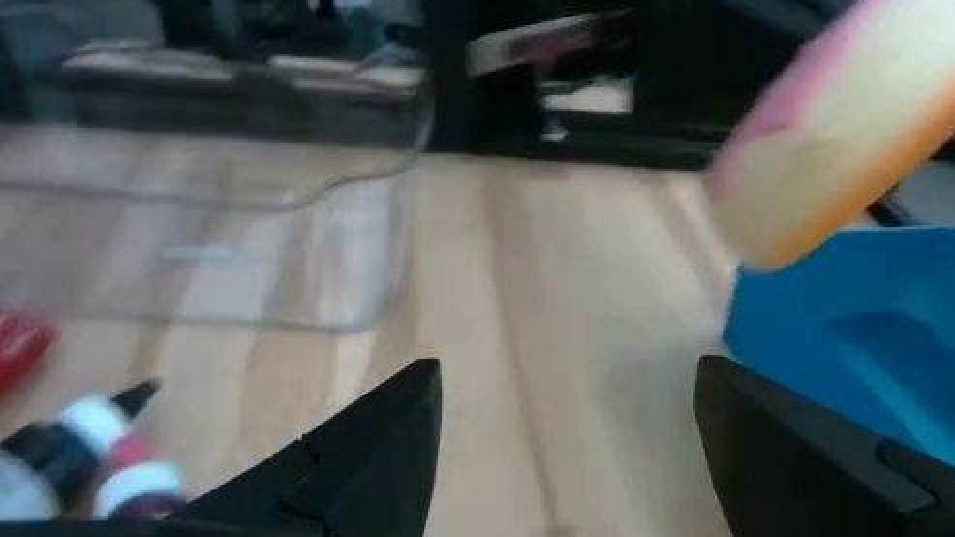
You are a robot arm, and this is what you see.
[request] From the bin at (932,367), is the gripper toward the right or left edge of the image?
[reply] left
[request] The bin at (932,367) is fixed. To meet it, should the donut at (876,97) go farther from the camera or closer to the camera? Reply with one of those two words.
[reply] farther
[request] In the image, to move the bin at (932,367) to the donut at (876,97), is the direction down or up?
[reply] up
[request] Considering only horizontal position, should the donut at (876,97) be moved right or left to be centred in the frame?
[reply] left
